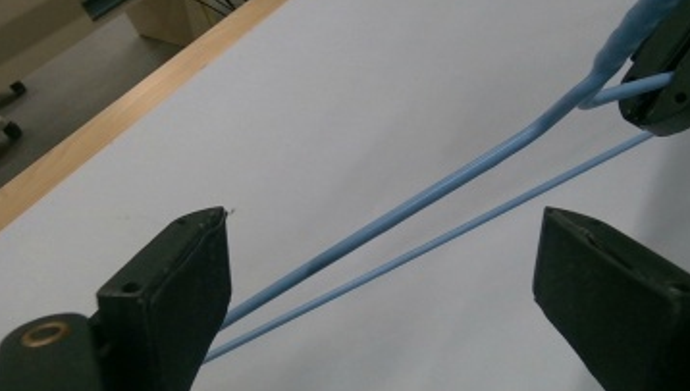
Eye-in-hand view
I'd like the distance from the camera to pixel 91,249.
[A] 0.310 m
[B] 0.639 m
A
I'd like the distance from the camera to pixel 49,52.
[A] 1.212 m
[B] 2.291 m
A
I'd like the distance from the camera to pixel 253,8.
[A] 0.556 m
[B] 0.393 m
A
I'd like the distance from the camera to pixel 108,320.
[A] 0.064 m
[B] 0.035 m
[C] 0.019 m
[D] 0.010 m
A
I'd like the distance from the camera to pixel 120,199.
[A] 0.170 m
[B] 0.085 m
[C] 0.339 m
C
